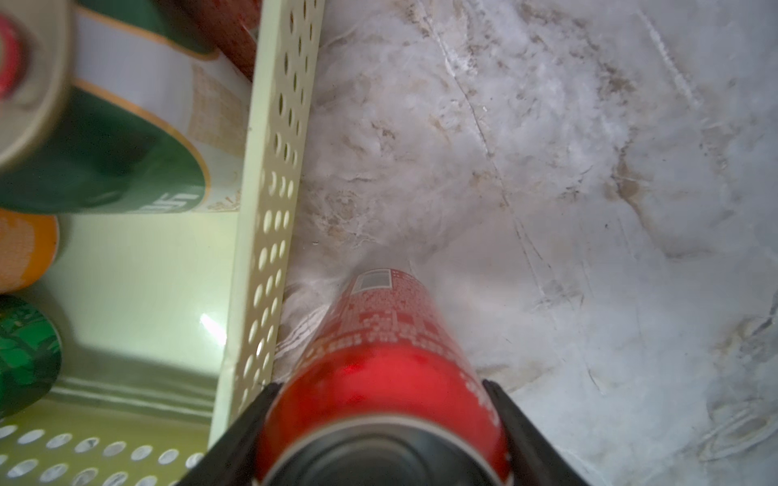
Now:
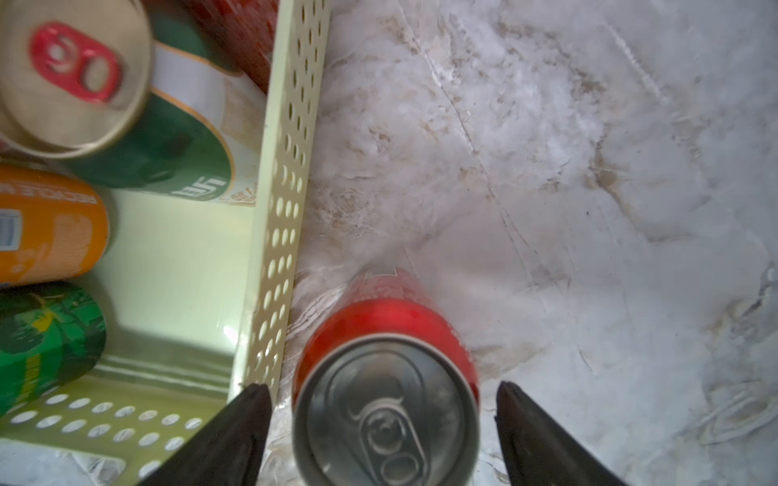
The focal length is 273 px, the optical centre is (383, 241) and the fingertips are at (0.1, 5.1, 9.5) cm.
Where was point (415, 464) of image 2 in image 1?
out of view
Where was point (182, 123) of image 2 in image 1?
[130, 129]
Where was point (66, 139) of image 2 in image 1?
out of view
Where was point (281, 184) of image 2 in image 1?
[269, 194]
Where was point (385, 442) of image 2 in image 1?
out of view
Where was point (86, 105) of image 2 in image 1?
out of view
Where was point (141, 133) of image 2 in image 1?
[68, 144]
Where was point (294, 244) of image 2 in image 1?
[284, 256]
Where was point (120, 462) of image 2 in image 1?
out of view
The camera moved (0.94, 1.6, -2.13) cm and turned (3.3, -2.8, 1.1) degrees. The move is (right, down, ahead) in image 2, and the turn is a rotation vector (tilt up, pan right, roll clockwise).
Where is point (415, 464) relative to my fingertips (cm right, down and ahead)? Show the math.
Same point in image 1: out of view, so can't triangulate
Depth by eye ~ 8.1 cm
Right of the camera ~ 1.0 cm
Down from the camera ~ 6.2 cm
Offset = (right, down, depth) - fingertips = (1.0, 6.2, 8.1) - (0.1, 5.1, 9.5) = (0.9, 1.1, -1.4) cm
Between the fingers? yes
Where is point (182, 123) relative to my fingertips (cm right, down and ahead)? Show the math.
Same point in image 1: (130, 129)
Lens distortion: small, but non-square pixels can throw off triangulation
Depth by eye ~ 8.5 cm
Right of the camera ~ -6.3 cm
Down from the camera ~ -3.5 cm
Offset = (right, down, depth) - fingertips = (-6.3, -3.5, 8.5) - (0.1, 5.1, 9.5) = (-6.4, -8.6, -1.0) cm
Between the fingers? no
